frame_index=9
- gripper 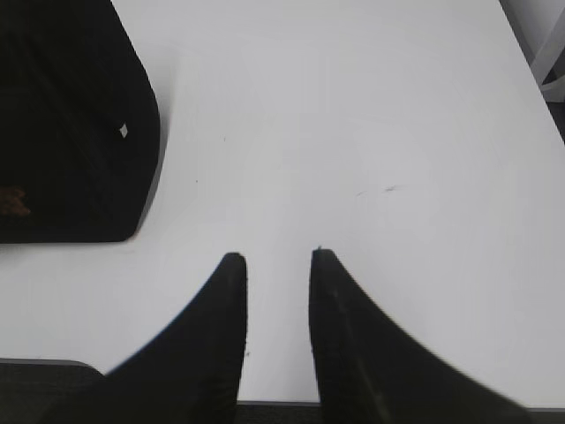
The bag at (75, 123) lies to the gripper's left.
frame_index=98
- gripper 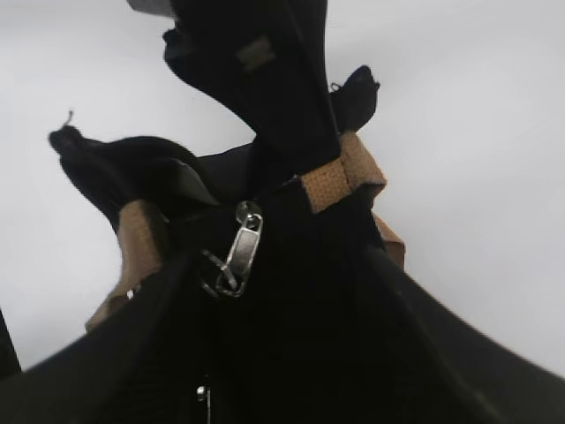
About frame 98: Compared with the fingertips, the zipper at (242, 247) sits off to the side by 1.2 centimeters left.
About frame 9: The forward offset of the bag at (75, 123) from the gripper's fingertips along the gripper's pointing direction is 18.7 centimeters.
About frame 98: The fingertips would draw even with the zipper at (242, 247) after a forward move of 2.7 centimeters.
